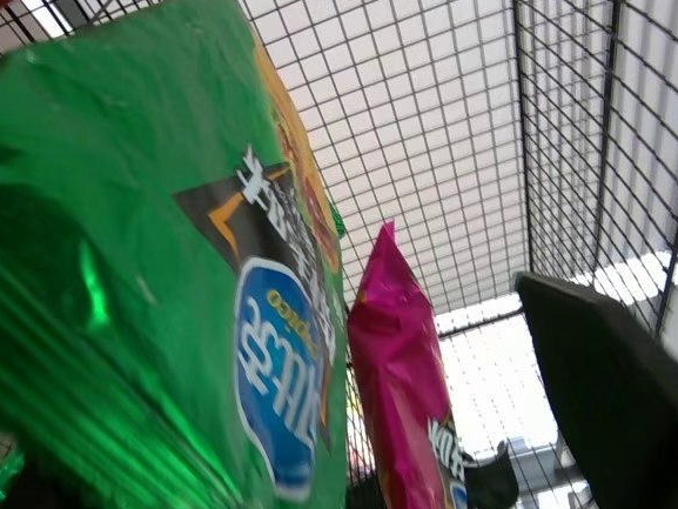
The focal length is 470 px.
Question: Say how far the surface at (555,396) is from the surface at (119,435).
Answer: Around 3.1 inches.

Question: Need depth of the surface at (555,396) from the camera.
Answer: The surface at (555,396) sits about 3.6 inches away.

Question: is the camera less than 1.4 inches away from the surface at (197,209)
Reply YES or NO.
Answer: NO

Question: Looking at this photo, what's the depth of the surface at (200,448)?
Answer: It's about 3.3 inches away.

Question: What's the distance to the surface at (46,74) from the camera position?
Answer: 2.5 inches or so.

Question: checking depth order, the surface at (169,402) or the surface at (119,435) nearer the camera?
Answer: The surface at (119,435).

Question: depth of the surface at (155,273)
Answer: I'd say 2.7 inches.

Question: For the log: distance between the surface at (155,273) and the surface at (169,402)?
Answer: That's roughly 1.0 inches.

